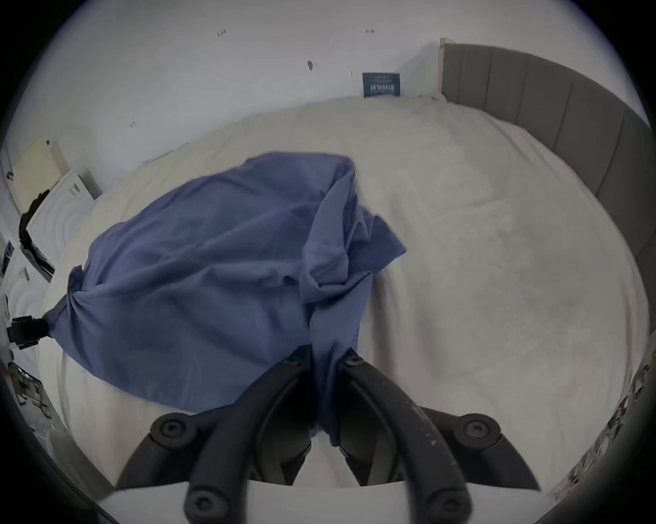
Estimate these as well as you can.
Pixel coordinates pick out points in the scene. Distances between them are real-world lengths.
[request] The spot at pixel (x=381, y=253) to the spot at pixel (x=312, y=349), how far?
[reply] Approx. 9.3cm
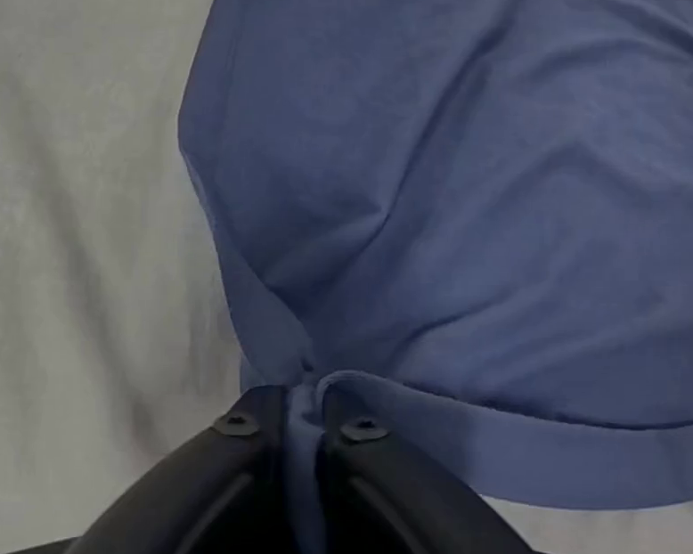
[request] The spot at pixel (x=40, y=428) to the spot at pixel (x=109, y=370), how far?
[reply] Approx. 3.2cm
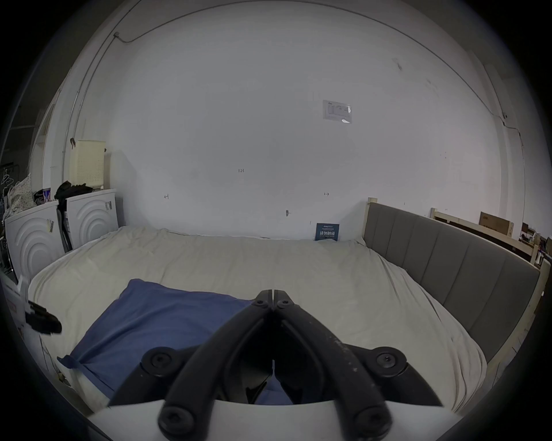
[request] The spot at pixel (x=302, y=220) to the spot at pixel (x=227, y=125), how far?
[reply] Approx. 89.2cm
